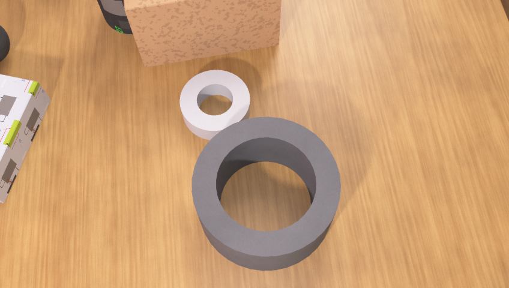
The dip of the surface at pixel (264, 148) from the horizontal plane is 90°.
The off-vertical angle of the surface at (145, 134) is 90°.
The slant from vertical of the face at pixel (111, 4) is 0°.
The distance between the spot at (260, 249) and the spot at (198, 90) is 16.2 centimeters.
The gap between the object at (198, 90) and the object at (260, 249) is 1.2 centimeters.
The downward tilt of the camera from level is 65°.
